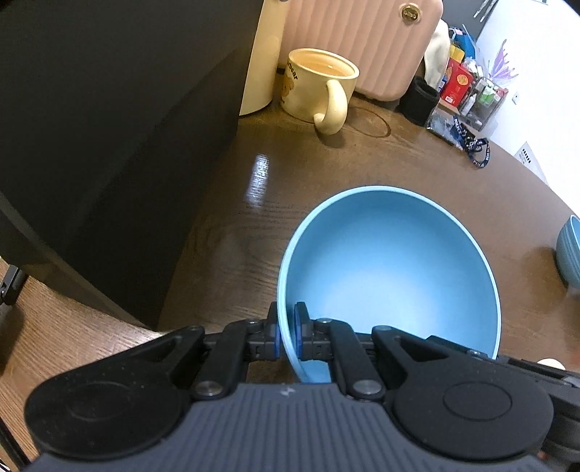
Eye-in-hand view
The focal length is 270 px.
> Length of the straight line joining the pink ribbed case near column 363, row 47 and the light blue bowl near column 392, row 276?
34 centimetres
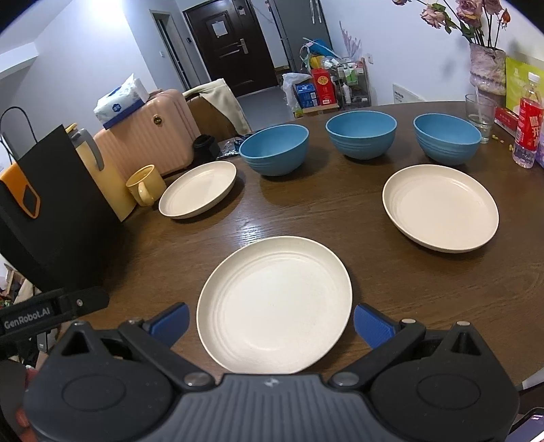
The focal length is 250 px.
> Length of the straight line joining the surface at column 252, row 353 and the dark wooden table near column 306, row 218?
23 centimetres
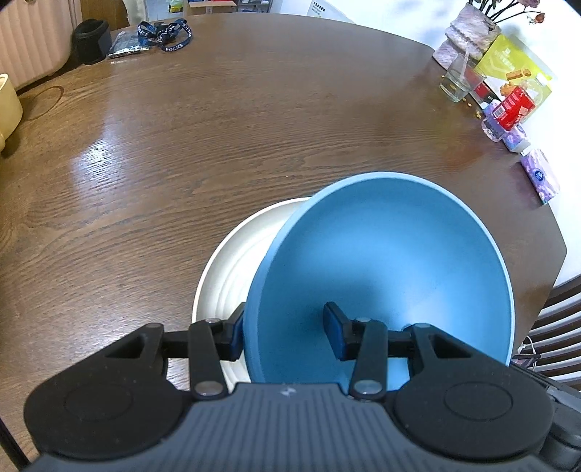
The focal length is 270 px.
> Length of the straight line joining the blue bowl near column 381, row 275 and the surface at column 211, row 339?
12 centimetres
